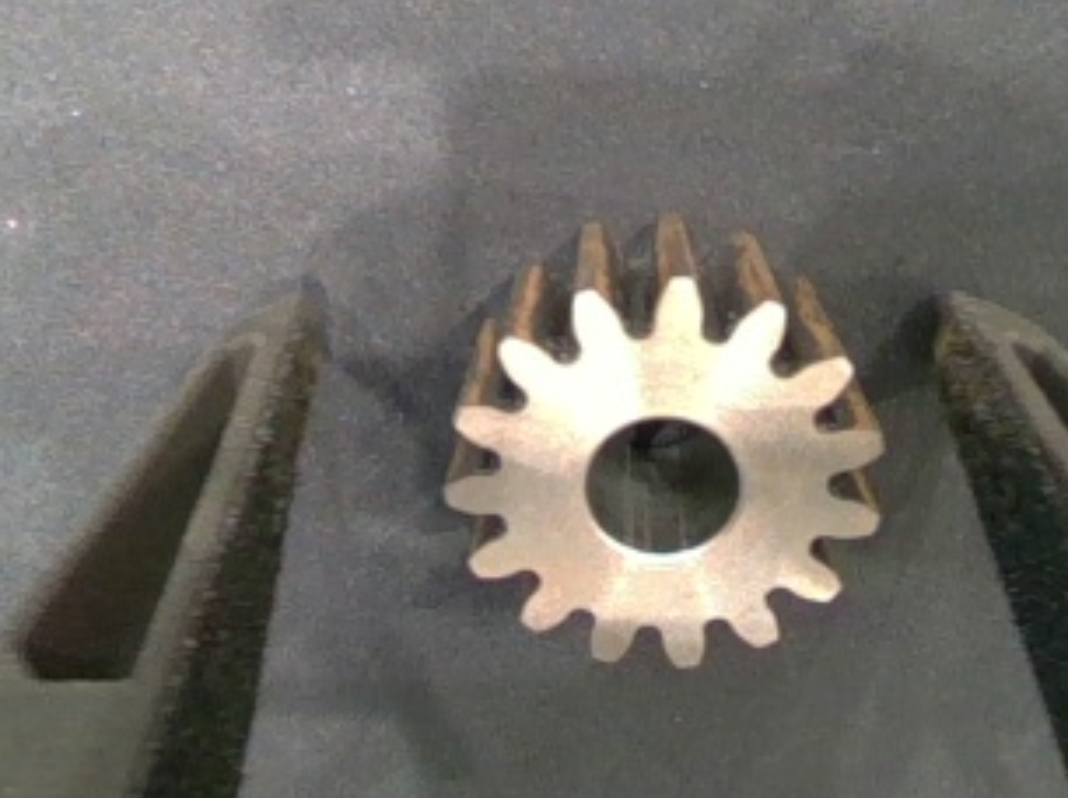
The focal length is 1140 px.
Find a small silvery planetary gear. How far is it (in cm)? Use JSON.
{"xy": [600, 498], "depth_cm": 11.9}
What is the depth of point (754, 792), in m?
0.153
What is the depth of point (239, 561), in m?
0.092
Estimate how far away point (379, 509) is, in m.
0.141
